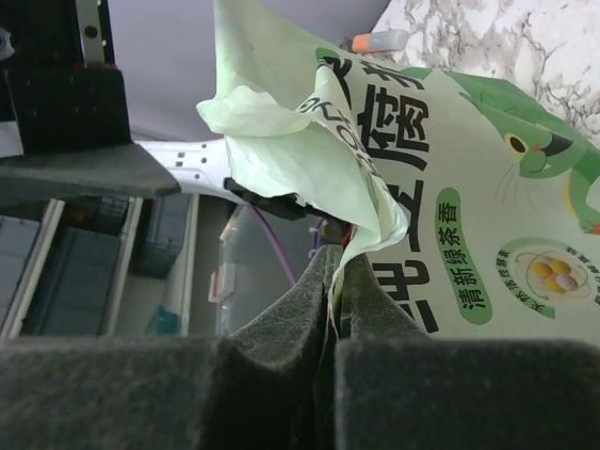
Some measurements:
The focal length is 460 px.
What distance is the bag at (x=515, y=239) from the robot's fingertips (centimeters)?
6.4 cm

